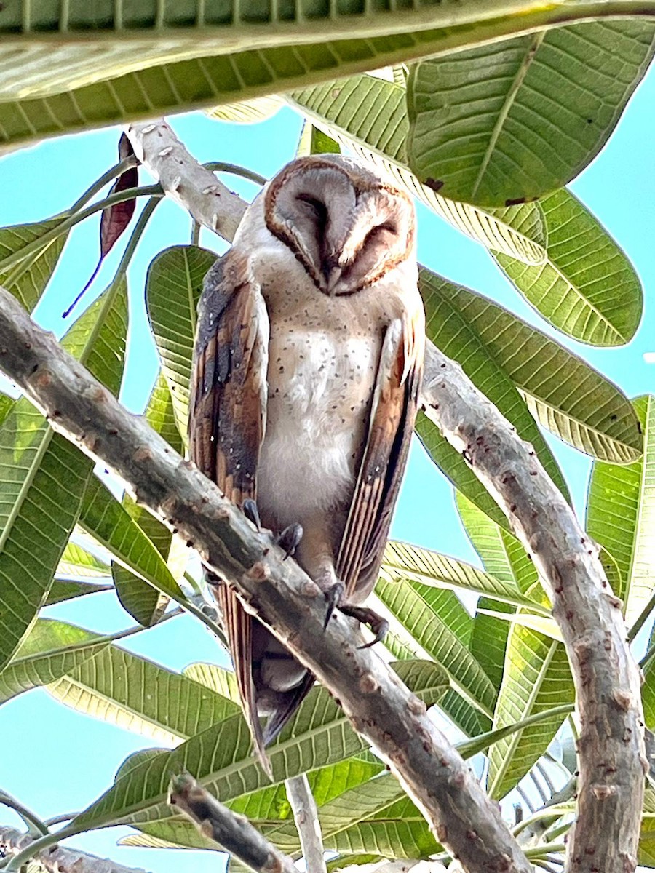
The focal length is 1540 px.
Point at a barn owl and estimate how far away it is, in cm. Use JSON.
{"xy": [307, 396], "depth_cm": 85.8}
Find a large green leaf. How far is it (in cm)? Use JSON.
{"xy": [236, 759], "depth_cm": 81.3}
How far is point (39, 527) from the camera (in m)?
0.785
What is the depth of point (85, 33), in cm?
44.5
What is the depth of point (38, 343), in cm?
62.7
